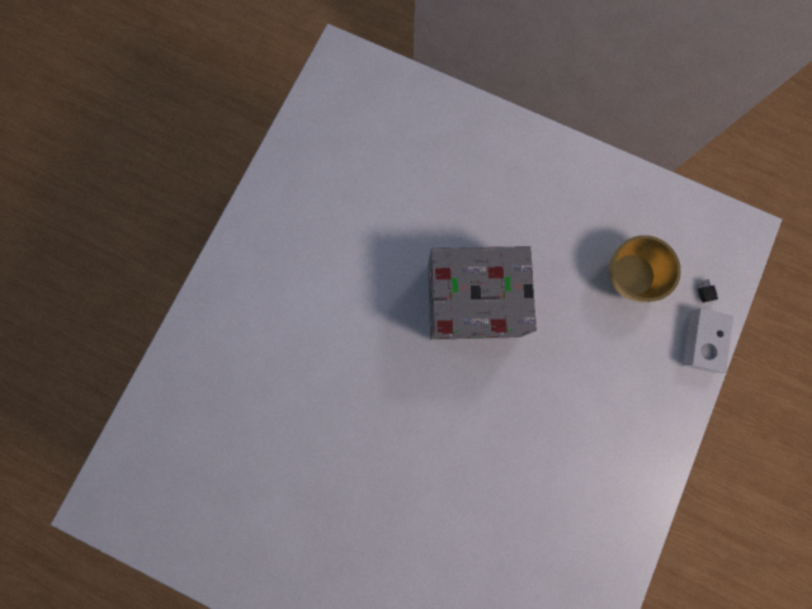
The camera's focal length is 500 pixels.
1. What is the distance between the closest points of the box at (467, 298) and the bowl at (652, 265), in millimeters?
112
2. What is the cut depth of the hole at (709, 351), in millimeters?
8
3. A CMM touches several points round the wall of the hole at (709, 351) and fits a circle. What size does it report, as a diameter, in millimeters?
22
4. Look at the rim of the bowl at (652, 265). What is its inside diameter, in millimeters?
78
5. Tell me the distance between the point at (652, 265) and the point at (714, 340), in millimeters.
122
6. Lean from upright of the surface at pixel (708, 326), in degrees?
90
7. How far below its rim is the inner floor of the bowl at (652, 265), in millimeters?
37
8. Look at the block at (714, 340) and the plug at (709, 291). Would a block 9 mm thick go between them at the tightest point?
Yes.
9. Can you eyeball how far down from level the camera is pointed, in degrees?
81
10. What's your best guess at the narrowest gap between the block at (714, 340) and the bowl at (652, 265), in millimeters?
48
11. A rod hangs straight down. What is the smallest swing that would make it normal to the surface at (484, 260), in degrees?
0
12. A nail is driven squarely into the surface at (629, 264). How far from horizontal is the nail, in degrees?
90
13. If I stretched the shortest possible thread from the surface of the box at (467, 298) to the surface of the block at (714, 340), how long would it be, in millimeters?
216
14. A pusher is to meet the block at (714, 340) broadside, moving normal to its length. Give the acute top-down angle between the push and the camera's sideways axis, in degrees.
11
